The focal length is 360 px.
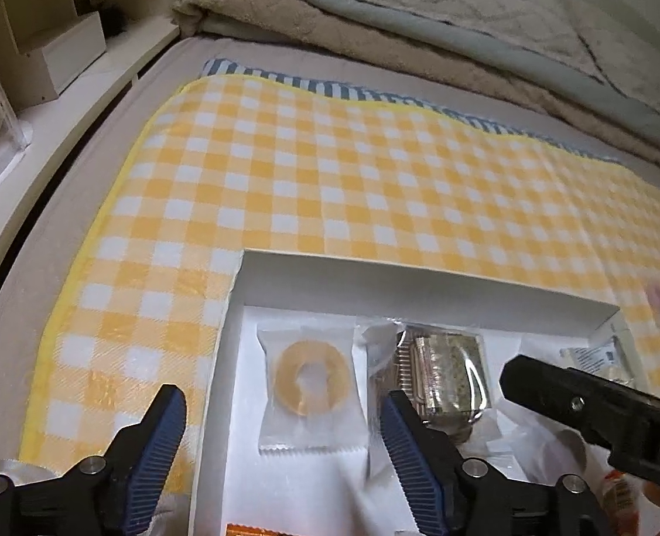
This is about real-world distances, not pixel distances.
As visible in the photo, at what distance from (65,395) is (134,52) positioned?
580 mm

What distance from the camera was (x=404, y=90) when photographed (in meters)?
0.589

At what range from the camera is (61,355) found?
0.612 feet

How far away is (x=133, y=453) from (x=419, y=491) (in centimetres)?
6.8

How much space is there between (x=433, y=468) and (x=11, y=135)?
0.495 meters

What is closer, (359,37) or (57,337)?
(57,337)

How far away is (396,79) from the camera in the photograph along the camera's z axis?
0.611 metres

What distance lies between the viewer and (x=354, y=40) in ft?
1.990

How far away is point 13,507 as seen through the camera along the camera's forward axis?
0.145ft

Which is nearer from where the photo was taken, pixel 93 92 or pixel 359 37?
pixel 93 92

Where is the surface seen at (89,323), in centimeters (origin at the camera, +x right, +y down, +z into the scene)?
(-15.2, 3.3, 20.2)

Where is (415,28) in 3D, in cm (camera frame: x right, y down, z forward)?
(17.7, -45.6, 59.9)

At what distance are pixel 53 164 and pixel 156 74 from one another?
0.841 ft

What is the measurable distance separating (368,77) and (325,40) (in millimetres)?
116

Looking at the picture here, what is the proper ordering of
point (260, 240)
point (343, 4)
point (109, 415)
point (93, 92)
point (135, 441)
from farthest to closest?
point (343, 4)
point (93, 92)
point (260, 240)
point (109, 415)
point (135, 441)

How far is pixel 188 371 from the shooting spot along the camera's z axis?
7.92 inches

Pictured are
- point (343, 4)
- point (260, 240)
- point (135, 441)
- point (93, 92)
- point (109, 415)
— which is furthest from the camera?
point (343, 4)

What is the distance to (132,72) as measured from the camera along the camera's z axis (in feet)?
1.540

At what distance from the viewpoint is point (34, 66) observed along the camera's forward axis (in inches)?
13.48

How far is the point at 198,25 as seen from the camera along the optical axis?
588 millimetres

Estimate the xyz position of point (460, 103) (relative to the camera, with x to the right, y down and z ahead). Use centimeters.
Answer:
(24.3, -29.8, 60.9)

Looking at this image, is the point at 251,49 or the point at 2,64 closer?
the point at 2,64

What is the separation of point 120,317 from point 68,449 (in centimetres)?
9.1
